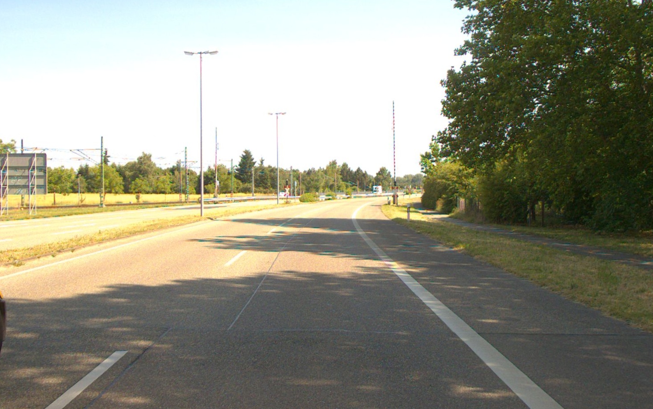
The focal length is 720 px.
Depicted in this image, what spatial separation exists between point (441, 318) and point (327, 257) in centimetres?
864

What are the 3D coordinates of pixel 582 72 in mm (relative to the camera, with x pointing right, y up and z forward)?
(9985, 4907, 27826)

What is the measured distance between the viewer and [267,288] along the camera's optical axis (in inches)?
452

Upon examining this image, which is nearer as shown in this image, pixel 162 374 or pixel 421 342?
pixel 162 374

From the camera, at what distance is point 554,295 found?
36.2 ft

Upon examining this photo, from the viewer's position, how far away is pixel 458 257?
17552mm

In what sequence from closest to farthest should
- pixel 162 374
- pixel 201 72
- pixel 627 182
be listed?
pixel 162 374, pixel 627 182, pixel 201 72

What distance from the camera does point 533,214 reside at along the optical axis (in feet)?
179

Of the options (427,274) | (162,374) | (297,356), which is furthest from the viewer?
(427,274)

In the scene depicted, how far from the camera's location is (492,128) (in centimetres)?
3257

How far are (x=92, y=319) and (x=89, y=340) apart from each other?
4.04 ft

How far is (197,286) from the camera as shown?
11.7 metres

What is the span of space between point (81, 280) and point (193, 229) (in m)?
16.6

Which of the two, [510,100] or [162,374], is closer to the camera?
[162,374]

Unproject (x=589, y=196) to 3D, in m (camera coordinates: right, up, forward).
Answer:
(14.38, 0.41, 39.22)

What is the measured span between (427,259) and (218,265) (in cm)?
498

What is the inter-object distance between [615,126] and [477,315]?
992 inches

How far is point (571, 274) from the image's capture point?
1386 centimetres

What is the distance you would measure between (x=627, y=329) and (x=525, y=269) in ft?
19.1

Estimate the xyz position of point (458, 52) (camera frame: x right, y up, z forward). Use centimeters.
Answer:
(681, 747, 3680)

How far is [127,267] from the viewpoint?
14.4m

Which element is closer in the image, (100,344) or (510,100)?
(100,344)

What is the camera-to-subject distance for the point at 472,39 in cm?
3703
